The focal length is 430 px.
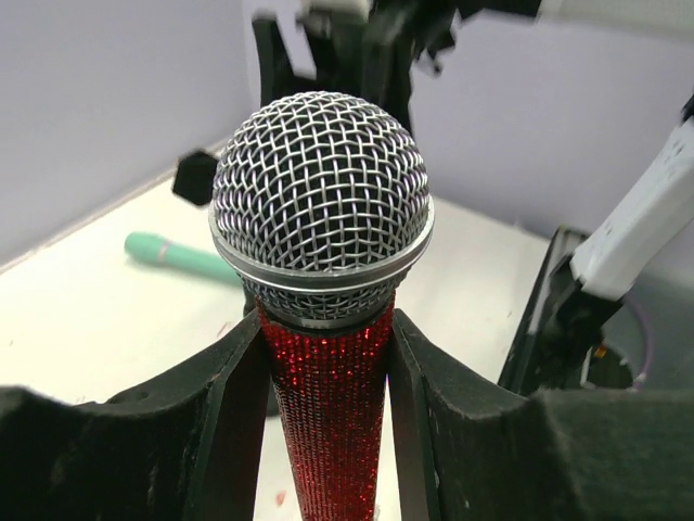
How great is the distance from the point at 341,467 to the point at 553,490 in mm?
129

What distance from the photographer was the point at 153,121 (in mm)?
796

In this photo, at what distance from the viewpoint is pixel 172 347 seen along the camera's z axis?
1.857ft

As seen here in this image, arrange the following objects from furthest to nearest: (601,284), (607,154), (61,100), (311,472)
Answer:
(607,154) > (61,100) > (601,284) > (311,472)

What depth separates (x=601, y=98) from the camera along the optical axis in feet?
2.186

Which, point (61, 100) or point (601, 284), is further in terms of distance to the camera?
point (61, 100)

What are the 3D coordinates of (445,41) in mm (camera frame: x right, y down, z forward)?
(82, -193, 363)

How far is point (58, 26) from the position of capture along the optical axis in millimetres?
593

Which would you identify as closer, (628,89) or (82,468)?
(82,468)

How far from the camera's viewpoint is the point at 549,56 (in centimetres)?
66.9

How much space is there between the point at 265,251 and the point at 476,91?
776 mm

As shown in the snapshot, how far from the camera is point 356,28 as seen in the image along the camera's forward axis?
11.08 inches

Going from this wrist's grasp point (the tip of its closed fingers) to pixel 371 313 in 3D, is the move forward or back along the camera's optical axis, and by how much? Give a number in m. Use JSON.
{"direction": "back", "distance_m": 0.044}

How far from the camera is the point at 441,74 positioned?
76.6cm

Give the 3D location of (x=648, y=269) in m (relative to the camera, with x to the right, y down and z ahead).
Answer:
(0.542, 0.007, 0.761)

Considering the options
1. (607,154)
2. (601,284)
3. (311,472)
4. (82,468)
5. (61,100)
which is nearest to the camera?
(82,468)

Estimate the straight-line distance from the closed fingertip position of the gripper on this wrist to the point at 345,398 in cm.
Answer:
3.3

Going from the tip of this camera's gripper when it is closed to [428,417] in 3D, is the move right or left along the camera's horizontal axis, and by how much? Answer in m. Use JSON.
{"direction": "right", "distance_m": 0.020}

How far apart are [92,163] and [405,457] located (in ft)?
2.625

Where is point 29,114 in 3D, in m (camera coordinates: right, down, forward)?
(-0.462, -0.218, 0.605)

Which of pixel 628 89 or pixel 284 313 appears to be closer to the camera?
pixel 284 313

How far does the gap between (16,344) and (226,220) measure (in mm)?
624

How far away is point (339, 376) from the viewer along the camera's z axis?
116 mm

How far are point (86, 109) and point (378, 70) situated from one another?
61.2cm

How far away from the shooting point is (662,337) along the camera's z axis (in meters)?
0.648

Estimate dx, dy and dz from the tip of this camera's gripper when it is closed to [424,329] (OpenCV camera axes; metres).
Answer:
(0.116, 0.075, 0.476)

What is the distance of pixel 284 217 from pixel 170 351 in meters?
0.544
